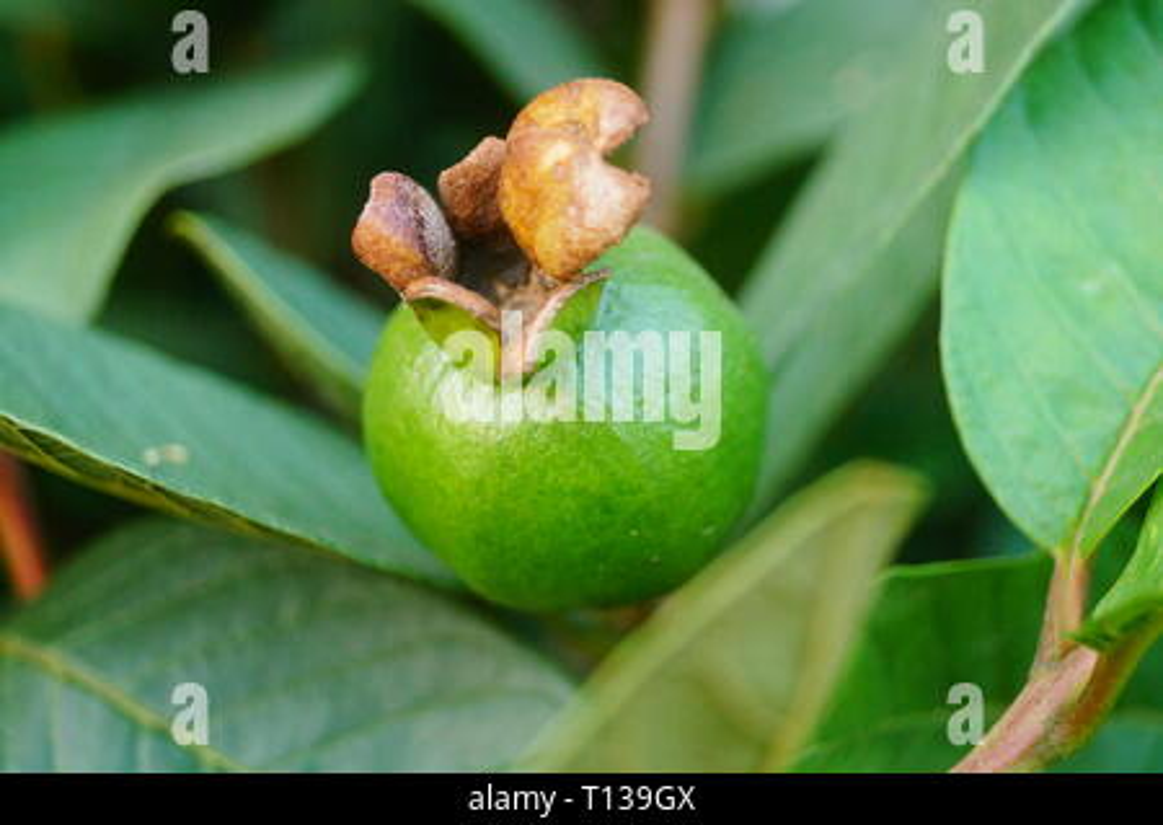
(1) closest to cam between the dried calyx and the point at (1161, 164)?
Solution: The dried calyx, it seems.
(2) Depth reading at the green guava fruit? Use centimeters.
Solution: Estimated at 25.8 centimeters.
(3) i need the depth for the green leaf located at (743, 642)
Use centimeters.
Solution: 27.4 centimeters from the camera.
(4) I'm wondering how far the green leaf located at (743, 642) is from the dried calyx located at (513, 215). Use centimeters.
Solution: It comes to 5.6 centimeters.
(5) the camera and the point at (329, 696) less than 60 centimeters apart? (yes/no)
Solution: yes
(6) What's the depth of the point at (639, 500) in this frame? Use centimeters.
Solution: Around 26.1 centimeters.
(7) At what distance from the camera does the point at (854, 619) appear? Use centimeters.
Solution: That's 28.1 centimeters.
